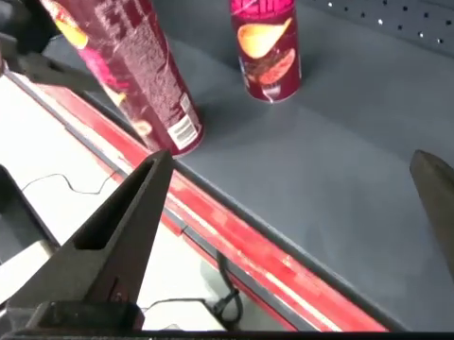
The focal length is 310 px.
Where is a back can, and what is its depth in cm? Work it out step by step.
Location: (268, 47)
Edges: (240, 53), (299, 45)
Apparent span = sqrt((299 - 240)^2 + (53 - 45)^2) = 60 px
Physical span: about 5.7 cm
Distance from the camera = focal length * physical span / apparent span = 310 * 5.7 / 60 = 29.4 cm
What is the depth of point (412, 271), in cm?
24.1
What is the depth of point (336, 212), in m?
0.27
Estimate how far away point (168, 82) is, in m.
0.25
